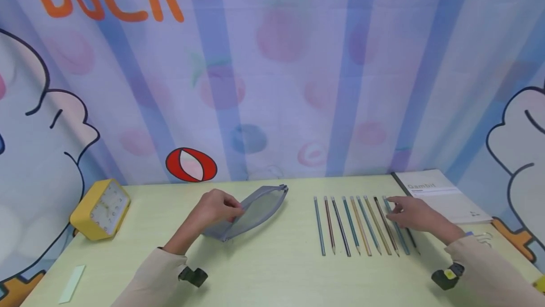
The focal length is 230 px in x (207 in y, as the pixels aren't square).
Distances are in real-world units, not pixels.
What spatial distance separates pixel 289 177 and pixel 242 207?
0.814ft

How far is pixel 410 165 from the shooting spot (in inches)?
27.54

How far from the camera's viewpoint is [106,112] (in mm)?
556

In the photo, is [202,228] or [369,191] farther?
[369,191]

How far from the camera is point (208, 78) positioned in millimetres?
502

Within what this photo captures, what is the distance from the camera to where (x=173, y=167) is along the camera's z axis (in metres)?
0.657

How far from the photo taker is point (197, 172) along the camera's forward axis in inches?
26.38

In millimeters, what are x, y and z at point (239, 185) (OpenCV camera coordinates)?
(-99, 107, 690)

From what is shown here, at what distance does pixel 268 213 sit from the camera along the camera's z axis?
1.841 ft

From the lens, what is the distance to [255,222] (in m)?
0.524

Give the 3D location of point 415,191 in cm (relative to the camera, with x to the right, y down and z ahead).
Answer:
(40.1, 11.7, 65.1)

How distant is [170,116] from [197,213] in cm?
27.9

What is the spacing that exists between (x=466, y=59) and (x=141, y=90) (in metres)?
0.726

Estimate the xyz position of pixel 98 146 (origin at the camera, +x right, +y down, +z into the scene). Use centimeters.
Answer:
(-45.9, -2.0, 60.5)

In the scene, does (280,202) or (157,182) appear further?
(157,182)

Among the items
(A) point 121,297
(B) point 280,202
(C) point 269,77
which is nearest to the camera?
(A) point 121,297

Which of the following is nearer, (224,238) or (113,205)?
(224,238)

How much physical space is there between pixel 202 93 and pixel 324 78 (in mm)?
276

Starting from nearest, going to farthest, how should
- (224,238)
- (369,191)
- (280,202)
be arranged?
(224,238) → (280,202) → (369,191)

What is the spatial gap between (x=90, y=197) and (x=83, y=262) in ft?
0.502

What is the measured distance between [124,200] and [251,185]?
34.8 cm

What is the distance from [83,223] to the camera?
1.608ft

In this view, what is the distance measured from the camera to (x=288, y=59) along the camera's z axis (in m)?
0.496
